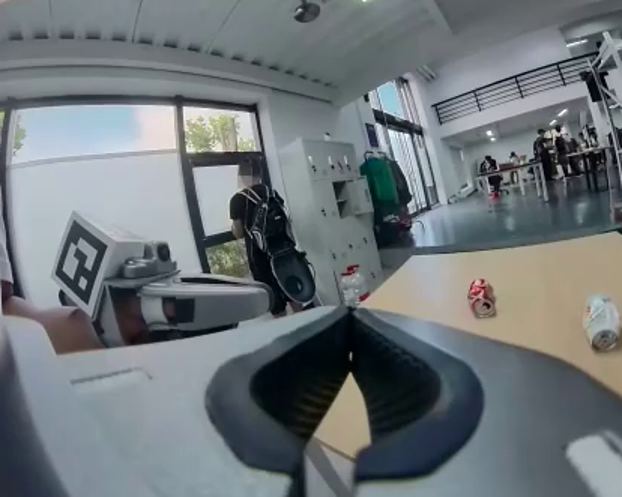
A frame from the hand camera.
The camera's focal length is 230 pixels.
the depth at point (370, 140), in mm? About 3495 millimetres.
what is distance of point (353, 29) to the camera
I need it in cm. About 154.7 centimetres.
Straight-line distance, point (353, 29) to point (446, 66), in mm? About 4624 millimetres.
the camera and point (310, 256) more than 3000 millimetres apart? No.
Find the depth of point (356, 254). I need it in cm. About 249.6 centimetres.
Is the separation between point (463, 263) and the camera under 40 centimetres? No.
